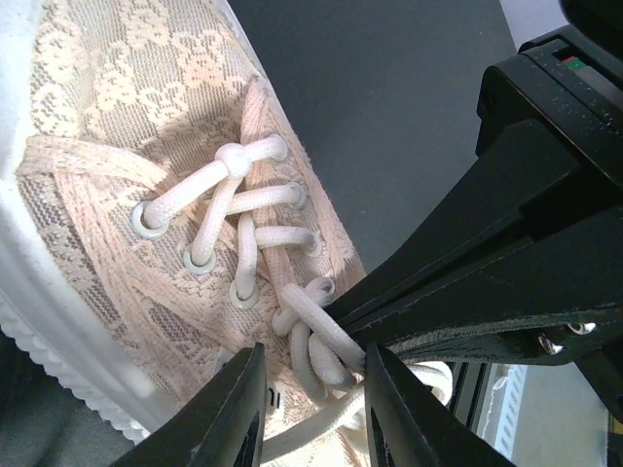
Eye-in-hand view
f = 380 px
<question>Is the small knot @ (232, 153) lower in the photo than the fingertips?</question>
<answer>No.</answer>
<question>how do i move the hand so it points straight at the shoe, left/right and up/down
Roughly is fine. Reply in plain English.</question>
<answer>Lining the jaws up with the shoe requires a translation of 35mm left and 30mm up.</answer>
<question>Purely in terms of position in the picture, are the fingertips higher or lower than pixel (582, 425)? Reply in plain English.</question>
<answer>In the picture, the fingertips appear higher than pixel (582, 425).</answer>
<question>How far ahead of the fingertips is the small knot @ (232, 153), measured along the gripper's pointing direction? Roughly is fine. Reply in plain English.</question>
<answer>The axial distance from the jaws to the small knot @ (232, 153) is 26mm.</answer>
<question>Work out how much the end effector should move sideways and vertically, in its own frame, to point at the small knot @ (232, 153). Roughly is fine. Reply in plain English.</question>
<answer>The in-plane displacement from the gripper axis to the small knot @ (232, 153) amounts to 22mm left and 48mm up.</answer>
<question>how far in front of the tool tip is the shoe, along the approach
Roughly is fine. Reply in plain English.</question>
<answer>The remaining forward travel before the fingers are even with the shoe is 12mm.</answer>
